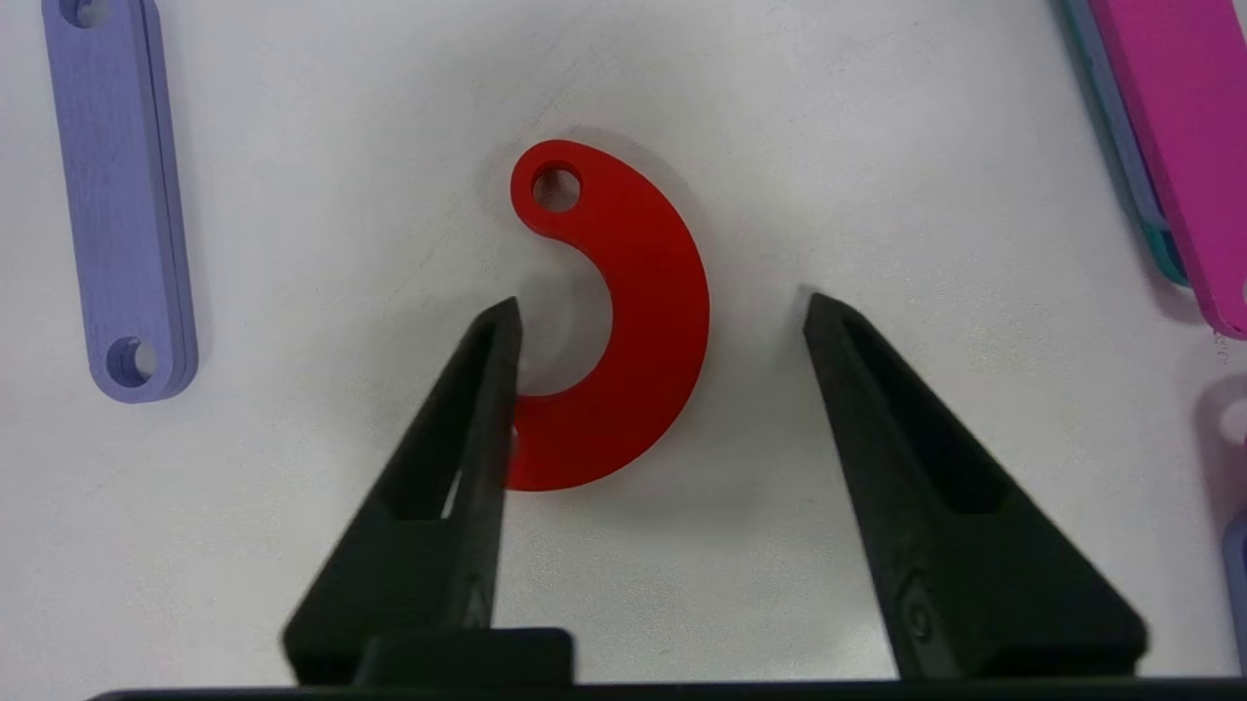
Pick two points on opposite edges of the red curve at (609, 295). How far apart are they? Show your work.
Real span ≈ 6.1 cm
Opposite edges: (608, 474), (611, 154)
Span in pixels = √((611 - 608)² + (474 - 154)²) = 320 px
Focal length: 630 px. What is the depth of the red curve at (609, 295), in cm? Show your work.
Depth = focal length · real span / span in pixels = 630 · 6.1 / 320 = 12.0 cm
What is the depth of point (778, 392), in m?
0.12
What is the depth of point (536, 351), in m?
0.13
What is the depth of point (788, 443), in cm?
12.5
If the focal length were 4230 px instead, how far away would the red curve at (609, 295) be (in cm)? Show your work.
Depth = focal length · real span / span in pixels = 4230 · 6.1 / 320 = 80.6 cm
